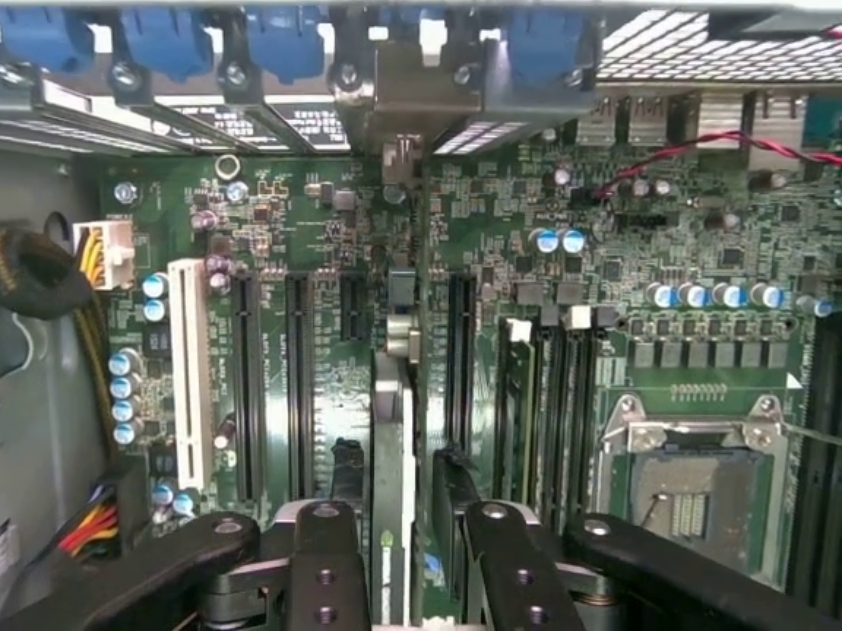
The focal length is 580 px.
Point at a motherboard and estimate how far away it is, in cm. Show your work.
Location: (605, 352)
Edges: (116, 396), (810, 364)
Size in the image = √((810 − 116)² + (396 − 364)²) = 695 px
Real size ≈ 27.1 cm
Distance from the camera = focal length × real size ÷ size in the image = 580 × 27.1 ÷ 695 = 22.6 cm
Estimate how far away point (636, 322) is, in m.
0.22
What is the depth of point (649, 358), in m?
0.22
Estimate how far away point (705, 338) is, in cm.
22.4
